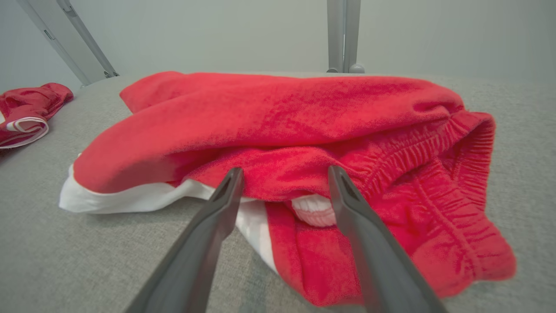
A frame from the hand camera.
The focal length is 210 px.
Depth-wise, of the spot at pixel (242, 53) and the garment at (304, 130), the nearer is the garment at (304, 130).
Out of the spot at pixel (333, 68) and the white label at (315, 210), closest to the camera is the white label at (315, 210).
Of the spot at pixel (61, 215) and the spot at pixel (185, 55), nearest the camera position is the spot at pixel (61, 215).
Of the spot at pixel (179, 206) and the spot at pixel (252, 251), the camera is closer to the spot at pixel (252, 251).
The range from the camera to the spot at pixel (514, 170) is 5.2 inches.
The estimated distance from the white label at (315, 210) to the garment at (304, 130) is 1.7 inches.
